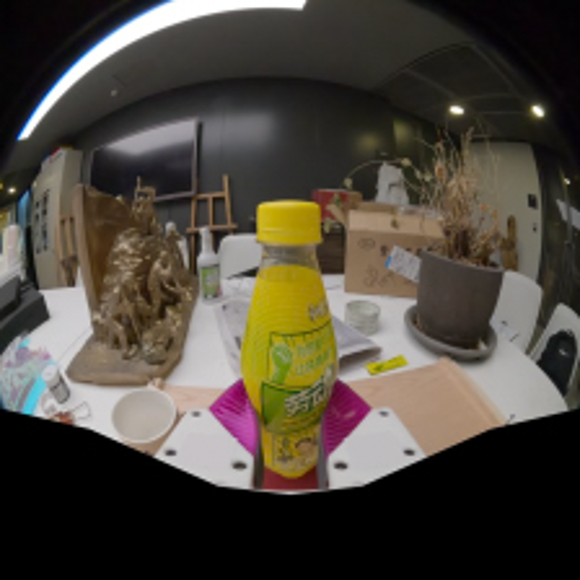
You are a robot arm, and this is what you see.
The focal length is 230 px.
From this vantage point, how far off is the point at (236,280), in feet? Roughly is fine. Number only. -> 3
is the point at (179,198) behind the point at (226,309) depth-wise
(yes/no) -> yes
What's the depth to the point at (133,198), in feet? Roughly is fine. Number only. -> 6
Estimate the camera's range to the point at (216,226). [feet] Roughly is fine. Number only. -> 7
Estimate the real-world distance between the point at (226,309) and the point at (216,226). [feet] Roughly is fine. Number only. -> 6
